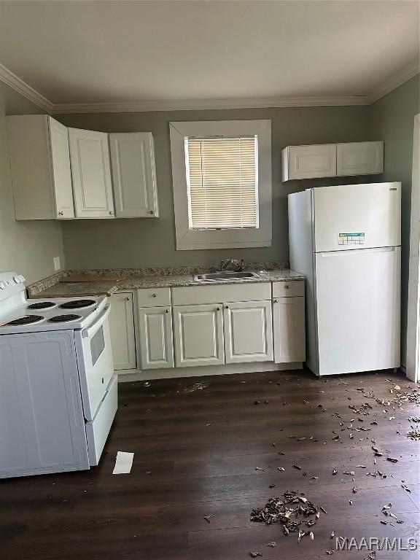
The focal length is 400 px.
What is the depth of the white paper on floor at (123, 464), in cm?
235.2
